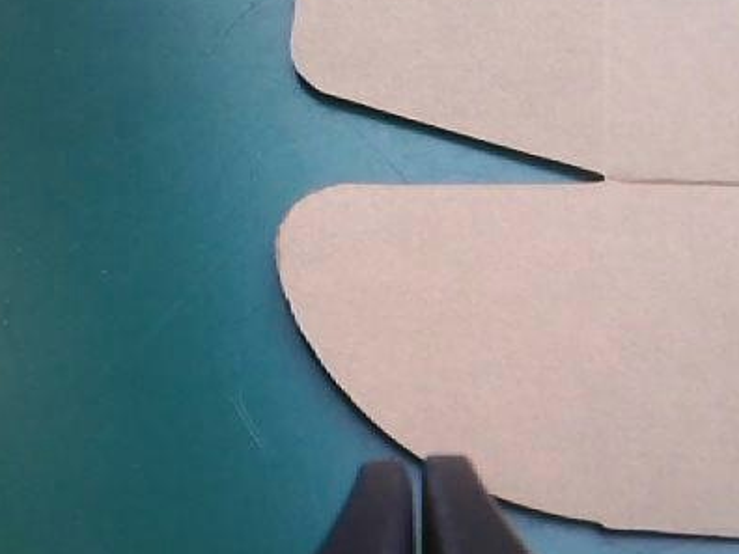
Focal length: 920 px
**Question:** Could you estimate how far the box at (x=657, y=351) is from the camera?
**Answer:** About 24.5 cm from the camera.

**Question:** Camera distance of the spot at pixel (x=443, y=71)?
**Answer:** Maybe 29.2 cm.

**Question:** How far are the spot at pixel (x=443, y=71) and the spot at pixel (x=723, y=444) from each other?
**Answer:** About 14.0 cm, straight-line.

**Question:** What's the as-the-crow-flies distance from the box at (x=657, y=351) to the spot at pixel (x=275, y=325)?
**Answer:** They're about 10.5 cm apart.

